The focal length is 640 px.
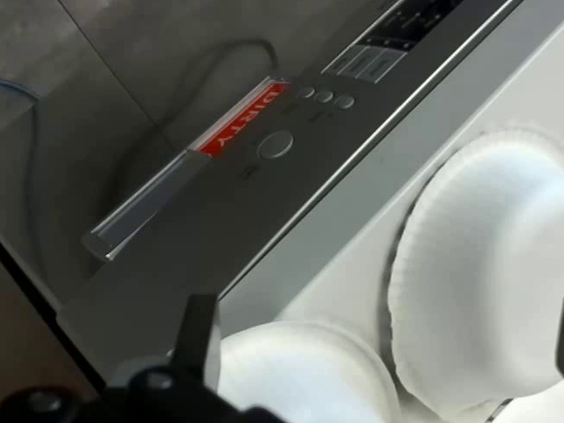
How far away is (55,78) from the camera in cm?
97.1

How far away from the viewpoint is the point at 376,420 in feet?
0.836

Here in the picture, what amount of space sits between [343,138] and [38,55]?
2.508 feet

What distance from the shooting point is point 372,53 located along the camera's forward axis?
14.62 inches

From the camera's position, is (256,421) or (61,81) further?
(61,81)

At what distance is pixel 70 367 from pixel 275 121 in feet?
0.582

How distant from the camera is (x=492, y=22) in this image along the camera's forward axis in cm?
35.1

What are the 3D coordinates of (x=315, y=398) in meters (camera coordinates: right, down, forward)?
(0.014, 0.075, 0.253)

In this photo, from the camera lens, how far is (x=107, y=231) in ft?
1.241

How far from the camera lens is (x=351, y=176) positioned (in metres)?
0.307

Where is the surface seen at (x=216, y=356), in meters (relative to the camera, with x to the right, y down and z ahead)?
(-0.015, 0.033, 0.143)

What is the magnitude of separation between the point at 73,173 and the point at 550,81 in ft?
2.734

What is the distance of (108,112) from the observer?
40.27 inches

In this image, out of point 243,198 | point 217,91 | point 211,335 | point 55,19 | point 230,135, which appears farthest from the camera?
point 217,91

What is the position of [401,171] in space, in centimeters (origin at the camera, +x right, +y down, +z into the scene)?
(5.4, -1.8, 29.0)

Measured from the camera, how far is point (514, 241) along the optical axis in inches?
10.74

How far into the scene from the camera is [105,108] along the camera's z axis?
102.1cm

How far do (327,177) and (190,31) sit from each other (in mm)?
828

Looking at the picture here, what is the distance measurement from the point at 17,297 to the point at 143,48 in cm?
68.5

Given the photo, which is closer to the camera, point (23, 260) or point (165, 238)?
point (165, 238)

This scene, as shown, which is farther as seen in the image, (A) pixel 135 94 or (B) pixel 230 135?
(A) pixel 135 94

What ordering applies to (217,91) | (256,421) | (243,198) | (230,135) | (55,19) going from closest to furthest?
(256,421) → (243,198) → (230,135) → (55,19) → (217,91)

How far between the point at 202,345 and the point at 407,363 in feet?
0.603
